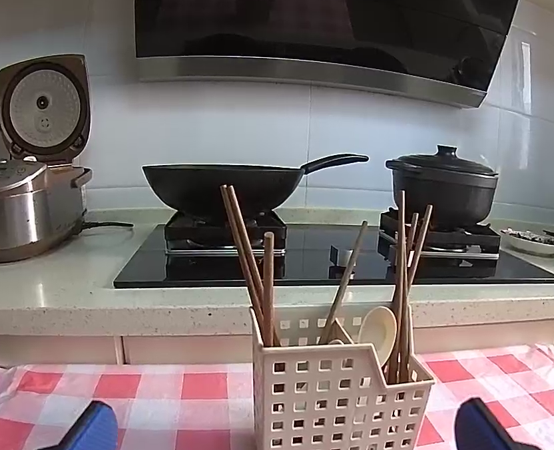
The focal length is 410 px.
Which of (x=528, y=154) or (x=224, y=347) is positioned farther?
(x=528, y=154)

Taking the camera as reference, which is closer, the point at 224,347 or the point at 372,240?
the point at 224,347

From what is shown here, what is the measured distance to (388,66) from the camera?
0.95 meters

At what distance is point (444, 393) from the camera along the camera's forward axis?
0.46 m

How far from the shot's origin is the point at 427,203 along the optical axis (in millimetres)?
772

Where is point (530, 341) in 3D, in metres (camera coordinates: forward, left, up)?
(0.591, -0.438, -0.186)

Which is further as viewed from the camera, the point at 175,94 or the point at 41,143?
the point at 175,94

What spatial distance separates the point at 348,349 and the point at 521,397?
0.34 m

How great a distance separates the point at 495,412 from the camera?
41.0 cm

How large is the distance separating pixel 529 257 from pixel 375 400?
780 mm

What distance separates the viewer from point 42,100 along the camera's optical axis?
2.785 feet

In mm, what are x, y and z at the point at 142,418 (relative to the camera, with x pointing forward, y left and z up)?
(397, 150, -207)

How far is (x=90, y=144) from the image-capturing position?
0.99 metres

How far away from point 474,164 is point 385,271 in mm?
352

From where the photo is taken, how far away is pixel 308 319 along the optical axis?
1.180ft

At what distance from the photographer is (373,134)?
3.583 feet

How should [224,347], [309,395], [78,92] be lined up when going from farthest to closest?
1. [78,92]
2. [224,347]
3. [309,395]

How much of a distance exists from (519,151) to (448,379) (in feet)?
3.24

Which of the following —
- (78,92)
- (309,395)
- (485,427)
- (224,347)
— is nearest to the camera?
(485,427)

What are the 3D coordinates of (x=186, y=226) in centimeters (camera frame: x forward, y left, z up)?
(70.0, 15.6, -0.1)

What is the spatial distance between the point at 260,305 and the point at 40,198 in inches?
22.25

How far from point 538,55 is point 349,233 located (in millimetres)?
968

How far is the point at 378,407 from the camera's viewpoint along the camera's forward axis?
29.9cm
